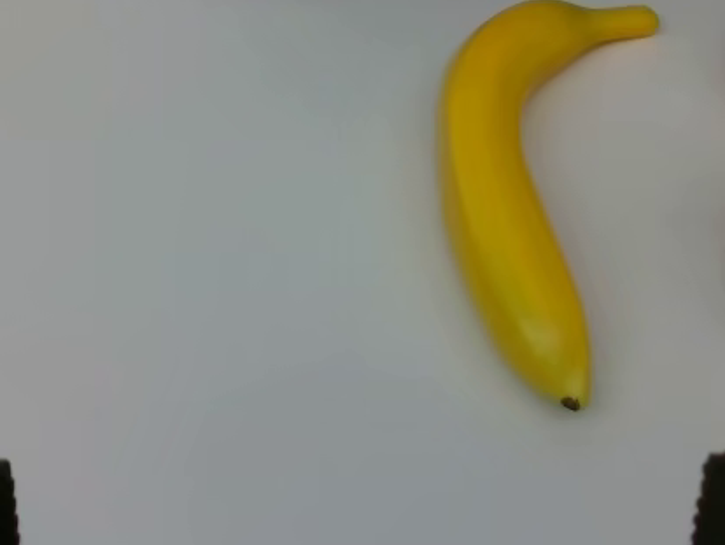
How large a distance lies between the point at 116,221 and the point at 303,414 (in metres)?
0.124

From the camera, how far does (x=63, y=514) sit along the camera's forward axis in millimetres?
381

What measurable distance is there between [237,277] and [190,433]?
6.8cm

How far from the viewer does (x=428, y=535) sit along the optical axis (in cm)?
36.7

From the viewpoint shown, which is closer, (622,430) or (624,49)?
(622,430)

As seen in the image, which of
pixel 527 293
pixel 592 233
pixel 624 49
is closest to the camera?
pixel 527 293

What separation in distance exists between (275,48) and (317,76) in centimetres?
2.8

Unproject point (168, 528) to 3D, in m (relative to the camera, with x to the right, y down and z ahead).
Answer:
(-0.067, 0.089, 0.375)

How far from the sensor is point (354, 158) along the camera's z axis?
45.7 centimetres

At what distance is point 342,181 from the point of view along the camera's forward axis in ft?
1.479

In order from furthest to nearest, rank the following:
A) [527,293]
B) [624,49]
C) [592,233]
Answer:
[624,49], [592,233], [527,293]

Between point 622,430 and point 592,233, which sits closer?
point 622,430

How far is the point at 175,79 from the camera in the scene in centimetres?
49.1

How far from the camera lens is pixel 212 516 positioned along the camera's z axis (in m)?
0.376

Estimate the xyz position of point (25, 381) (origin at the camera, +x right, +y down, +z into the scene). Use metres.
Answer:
(-0.130, 0.042, 0.412)

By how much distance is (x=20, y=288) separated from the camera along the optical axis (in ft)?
1.430

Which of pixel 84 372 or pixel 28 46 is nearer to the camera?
pixel 84 372

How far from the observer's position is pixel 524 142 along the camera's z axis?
0.453 meters

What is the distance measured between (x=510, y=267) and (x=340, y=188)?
3.73 inches

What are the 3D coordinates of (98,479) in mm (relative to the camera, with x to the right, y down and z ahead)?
(-95, 75, 387)

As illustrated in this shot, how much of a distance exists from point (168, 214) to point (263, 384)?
9.3 centimetres

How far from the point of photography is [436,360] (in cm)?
40.2

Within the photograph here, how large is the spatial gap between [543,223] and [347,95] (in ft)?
0.398
